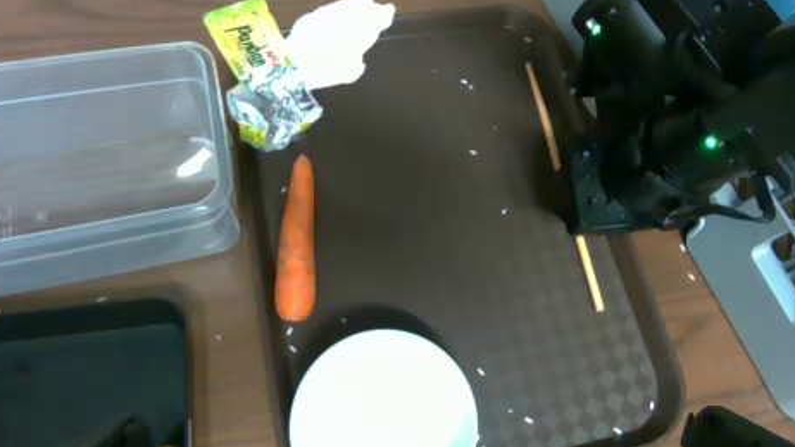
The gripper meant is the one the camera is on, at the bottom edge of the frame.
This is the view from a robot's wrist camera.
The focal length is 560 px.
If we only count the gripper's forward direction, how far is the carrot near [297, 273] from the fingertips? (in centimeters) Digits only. 28.4
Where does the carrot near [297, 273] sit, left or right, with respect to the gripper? left
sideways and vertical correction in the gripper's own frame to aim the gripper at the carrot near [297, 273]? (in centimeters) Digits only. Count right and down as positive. (-9.0, 12.8)
